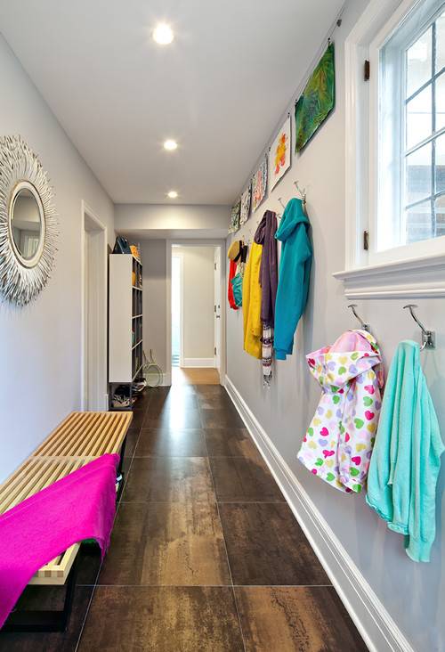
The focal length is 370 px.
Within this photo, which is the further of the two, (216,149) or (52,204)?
(216,149)

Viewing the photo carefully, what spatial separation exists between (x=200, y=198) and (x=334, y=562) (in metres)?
3.71

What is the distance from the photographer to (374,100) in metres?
1.33

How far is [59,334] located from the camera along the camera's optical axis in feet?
7.86

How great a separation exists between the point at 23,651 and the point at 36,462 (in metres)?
0.76

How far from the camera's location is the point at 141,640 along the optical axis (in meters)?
1.28

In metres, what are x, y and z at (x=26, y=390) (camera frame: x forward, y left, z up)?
(1.90, 1.01, -0.33)

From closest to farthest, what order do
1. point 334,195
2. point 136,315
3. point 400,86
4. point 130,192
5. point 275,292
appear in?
point 400,86 < point 334,195 < point 275,292 < point 130,192 < point 136,315

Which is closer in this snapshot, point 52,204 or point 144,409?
point 52,204

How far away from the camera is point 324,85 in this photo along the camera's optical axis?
1.69m

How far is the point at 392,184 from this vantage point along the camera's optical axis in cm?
130

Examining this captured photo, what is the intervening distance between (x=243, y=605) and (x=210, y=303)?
18.4 ft

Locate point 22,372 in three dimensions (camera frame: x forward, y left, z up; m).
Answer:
(1.85, 1.00, -0.23)

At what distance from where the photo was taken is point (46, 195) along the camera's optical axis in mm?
2105

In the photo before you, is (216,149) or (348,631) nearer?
(348,631)

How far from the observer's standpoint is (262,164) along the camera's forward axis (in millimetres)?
2936

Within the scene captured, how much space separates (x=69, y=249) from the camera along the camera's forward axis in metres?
2.62

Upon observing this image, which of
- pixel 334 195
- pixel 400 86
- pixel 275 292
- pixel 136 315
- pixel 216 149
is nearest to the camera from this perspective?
pixel 400 86

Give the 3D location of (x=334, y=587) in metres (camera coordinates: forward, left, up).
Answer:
(1.53, -0.46, -1.08)

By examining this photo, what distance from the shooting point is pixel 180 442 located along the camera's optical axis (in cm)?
313

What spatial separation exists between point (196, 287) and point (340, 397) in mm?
5652

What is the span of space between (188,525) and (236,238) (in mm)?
3090

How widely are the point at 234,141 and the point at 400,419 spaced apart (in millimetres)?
2424
